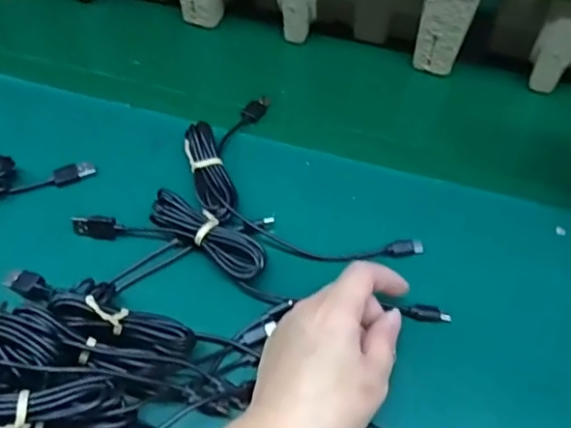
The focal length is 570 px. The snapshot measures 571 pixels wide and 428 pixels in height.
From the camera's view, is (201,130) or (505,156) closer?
(201,130)

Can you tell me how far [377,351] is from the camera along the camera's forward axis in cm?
31.3

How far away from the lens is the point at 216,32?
0.562m

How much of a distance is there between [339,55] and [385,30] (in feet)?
0.160

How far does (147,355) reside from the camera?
33.3 centimetres

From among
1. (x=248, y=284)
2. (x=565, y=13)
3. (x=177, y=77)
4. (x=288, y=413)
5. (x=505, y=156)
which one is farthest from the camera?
(x=177, y=77)

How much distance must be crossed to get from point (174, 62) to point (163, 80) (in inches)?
0.86

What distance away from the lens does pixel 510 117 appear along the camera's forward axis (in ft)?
1.643

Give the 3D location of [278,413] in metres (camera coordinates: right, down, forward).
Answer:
(-0.003, 0.096, 0.279)

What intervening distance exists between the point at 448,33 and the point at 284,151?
0.174 metres

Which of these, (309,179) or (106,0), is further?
(106,0)

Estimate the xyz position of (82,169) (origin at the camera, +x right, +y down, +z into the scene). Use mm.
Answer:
(-156, -34, 434)

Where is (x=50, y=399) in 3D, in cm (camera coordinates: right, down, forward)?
(-12.1, 9.6, 29.5)

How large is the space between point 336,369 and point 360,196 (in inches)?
6.81

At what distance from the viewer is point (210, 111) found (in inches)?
22.58

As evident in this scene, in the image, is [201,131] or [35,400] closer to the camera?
[35,400]

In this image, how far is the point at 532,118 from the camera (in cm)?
50.1

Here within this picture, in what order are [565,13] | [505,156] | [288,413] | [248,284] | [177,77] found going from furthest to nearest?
[177,77] → [505,156] → [565,13] → [248,284] → [288,413]

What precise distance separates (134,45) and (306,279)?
34.9cm

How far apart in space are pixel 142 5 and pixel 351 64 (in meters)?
0.228

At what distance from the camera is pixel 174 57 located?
57.9cm

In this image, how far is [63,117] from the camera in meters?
0.492

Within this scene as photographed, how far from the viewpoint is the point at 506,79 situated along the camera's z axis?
1.701 ft
